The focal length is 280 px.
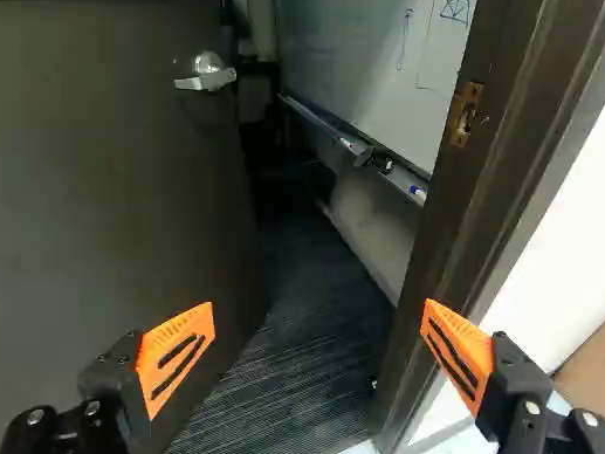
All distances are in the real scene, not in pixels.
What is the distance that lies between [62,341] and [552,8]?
85.1 centimetres

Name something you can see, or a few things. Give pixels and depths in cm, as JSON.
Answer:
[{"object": "door", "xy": [56, 184], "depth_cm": 48.5}, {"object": "whiteboard", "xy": [396, 32], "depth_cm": 85.1}]

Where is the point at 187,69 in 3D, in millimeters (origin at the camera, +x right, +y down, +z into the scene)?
(-252, -345, 643)

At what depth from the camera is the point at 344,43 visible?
1.140m

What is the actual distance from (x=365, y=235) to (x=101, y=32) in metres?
1.291

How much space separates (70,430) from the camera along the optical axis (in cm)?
9.8

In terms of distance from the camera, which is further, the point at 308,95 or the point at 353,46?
the point at 308,95

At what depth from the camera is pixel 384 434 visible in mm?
754

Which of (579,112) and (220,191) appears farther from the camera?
(220,191)

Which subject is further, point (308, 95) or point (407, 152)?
point (308, 95)

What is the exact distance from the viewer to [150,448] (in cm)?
81.0

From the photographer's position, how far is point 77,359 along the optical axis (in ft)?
1.893

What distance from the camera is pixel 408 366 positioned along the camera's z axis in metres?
0.544

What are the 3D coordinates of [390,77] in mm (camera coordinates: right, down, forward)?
(286, -483, 923)

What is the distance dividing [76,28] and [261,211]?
1.575 meters

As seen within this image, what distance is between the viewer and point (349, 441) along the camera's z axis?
2.827ft

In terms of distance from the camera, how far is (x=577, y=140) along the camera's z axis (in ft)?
0.794

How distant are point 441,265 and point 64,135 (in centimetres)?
63.1
